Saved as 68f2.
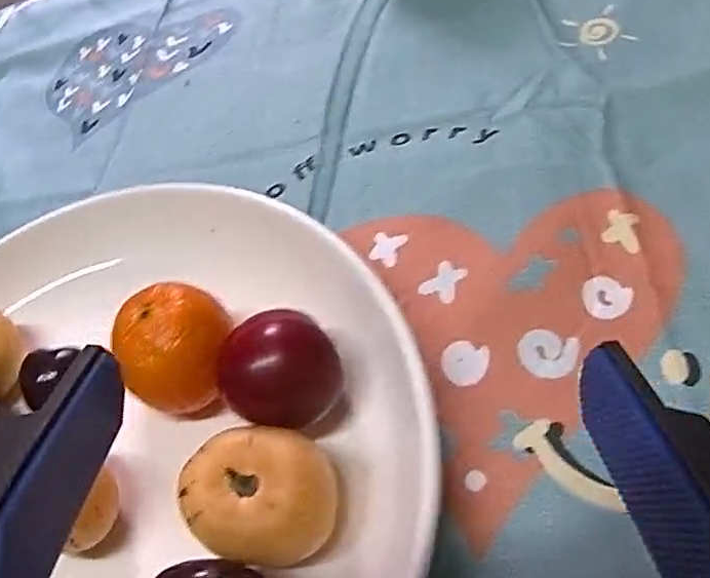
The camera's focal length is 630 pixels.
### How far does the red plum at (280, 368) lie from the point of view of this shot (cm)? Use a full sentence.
Looking through the camera, the red plum at (280, 368) is about 18.7 cm away.

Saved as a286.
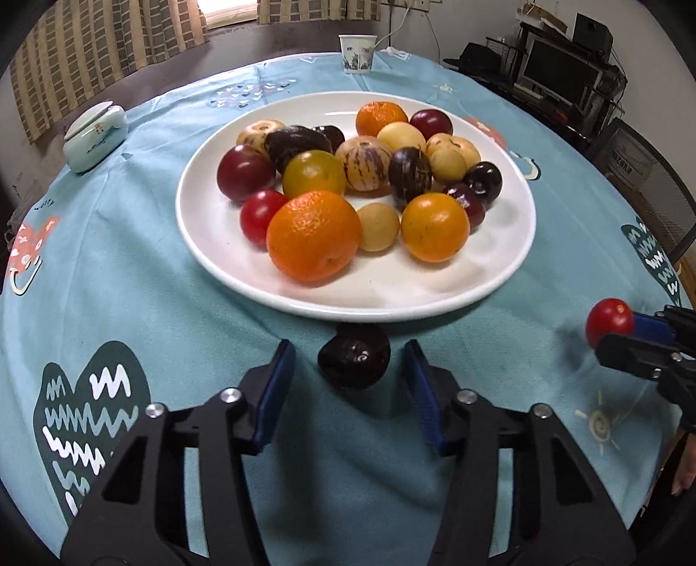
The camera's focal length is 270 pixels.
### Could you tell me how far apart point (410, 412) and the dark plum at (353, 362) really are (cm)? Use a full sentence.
The estimated distance from the dark plum at (353, 362) to point (410, 412) is 3.8 cm.

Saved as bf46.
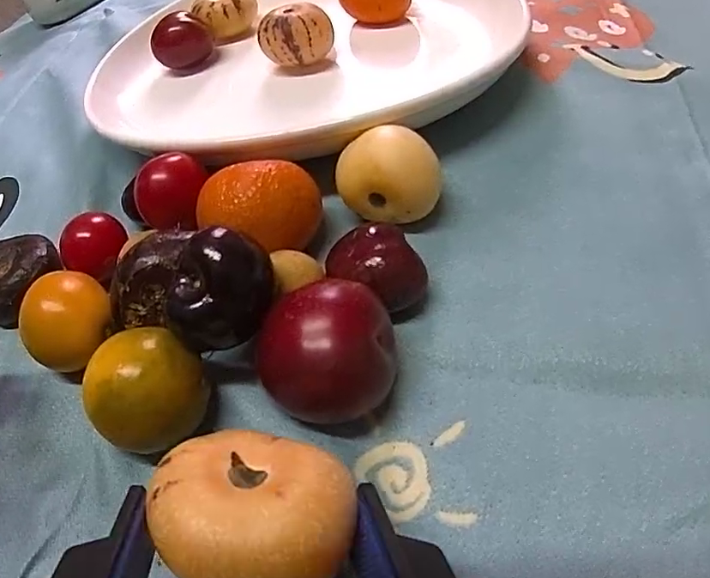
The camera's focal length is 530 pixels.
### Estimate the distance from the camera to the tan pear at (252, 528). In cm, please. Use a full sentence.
From the lens, the tan pear at (252, 528) is about 8.9 cm away.

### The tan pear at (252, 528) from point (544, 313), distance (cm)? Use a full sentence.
The estimated distance from point (544, 313) to the tan pear at (252, 528) is 11.9 cm.

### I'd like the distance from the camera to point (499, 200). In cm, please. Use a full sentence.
Point (499, 200) lies at roughly 20.2 cm from the camera.

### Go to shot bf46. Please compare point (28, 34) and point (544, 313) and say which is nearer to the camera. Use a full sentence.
Of point (28, 34) and point (544, 313), the camera is closer to point (544, 313).

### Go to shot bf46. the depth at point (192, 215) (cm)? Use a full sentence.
Along the camera's viewing axis, point (192, 215) is 19.3 cm out.

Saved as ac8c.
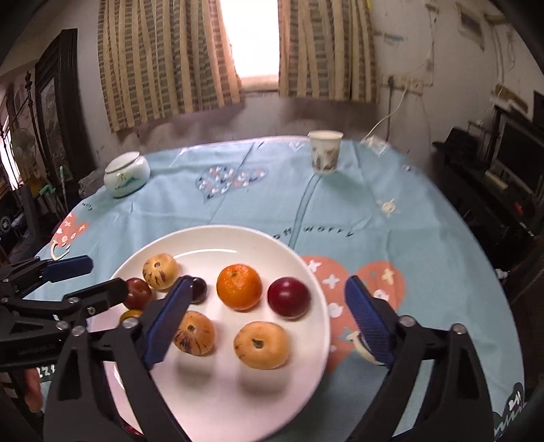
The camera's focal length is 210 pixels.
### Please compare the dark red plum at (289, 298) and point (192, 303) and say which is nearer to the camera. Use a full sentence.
Between the dark red plum at (289, 298) and point (192, 303), the one closer to the camera is the dark red plum at (289, 298).

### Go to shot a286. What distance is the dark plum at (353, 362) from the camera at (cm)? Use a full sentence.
The distance from the camera to the dark plum at (353, 362) is 10.5 cm.

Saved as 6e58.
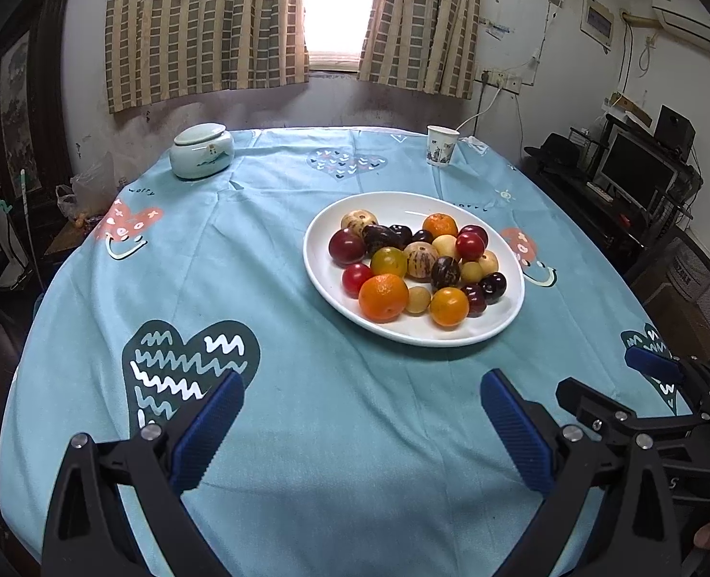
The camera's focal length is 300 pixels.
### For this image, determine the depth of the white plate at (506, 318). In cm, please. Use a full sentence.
The camera is separated from the white plate at (506, 318) by 26.1 cm.

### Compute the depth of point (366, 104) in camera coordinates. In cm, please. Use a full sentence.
In camera coordinates, point (366, 104) has a depth of 106.1 cm.

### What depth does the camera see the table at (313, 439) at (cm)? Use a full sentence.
From the viewpoint of this photo, the table at (313, 439) is 20.1 cm away.

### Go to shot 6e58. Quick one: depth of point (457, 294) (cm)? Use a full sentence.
Measured from the camera, point (457, 294) is 26.4 cm away.

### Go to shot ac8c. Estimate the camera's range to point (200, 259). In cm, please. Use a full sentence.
Along the camera's viewing axis, point (200, 259) is 25.3 cm out.

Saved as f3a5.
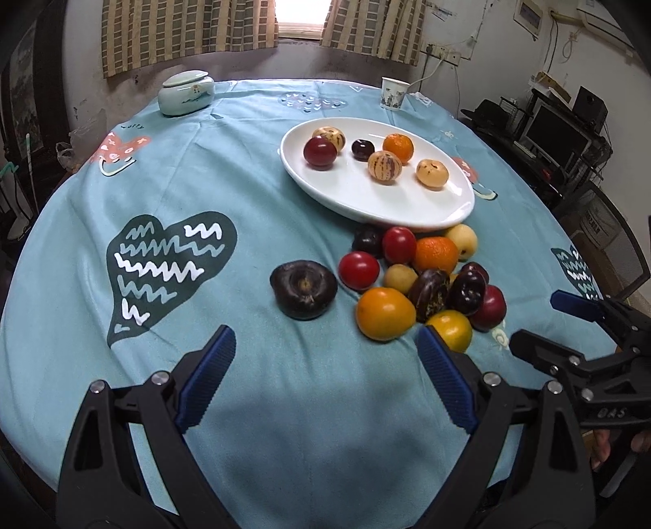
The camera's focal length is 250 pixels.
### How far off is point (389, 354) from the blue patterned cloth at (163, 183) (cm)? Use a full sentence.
The real-world distance between the blue patterned cloth at (163, 183) and point (389, 354) is approximately 31.3 cm.

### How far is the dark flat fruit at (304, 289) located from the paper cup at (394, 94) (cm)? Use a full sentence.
The Euclidean distance from the dark flat fruit at (304, 289) to the paper cup at (394, 94) measures 58.1 cm.

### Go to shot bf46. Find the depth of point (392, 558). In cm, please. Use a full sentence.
In camera coordinates, point (392, 558) has a depth of 8.4 cm.

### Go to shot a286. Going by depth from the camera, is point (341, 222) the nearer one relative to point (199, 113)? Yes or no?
Yes.

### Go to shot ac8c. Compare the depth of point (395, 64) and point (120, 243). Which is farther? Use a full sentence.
Checking point (395, 64) against point (120, 243), the farther from the camera turns out to be point (395, 64).

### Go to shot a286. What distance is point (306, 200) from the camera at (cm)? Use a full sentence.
The distance from the camera to point (306, 200) comes out to 11.4 cm.

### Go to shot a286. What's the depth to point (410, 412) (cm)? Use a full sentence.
Point (410, 412) is at a depth of 10.8 cm.

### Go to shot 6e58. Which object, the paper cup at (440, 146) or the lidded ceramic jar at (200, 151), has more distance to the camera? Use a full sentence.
In terms of distance to the camera, between the paper cup at (440, 146) and the lidded ceramic jar at (200, 151) the larger belongs to the paper cup.

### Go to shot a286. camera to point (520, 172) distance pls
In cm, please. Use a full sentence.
The depth at point (520, 172) is 16.7 cm.

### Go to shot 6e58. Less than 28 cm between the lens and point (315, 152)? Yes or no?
No.

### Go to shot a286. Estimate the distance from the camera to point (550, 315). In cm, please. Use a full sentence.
Point (550, 315) has a depth from the camera of 13.7 cm.

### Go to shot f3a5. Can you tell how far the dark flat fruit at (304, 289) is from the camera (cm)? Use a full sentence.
Seen from the camera, the dark flat fruit at (304, 289) lies at a depth of 17.6 cm.

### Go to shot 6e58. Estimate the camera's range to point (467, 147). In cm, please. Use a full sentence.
The depth of point (467, 147) is 69.7 cm.

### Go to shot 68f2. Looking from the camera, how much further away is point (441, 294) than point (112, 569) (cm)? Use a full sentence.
From the camera, point (441, 294) is more distant than point (112, 569) by 4.5 cm.

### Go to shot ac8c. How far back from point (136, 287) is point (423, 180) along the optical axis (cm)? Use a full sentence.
The difference in camera distance, point (423, 180) minus point (136, 287), is 16.5 cm.

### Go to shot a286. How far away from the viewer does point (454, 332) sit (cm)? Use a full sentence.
Relative to the camera, point (454, 332) sits at a depth of 13.2 cm.

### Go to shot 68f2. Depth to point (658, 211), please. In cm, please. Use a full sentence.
The distance from the camera to point (658, 211) is 23.0 cm.

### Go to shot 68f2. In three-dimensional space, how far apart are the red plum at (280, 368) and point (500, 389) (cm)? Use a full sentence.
Measured in 3D, the distance from the red plum at (280, 368) to point (500, 389) is 7.5 cm.

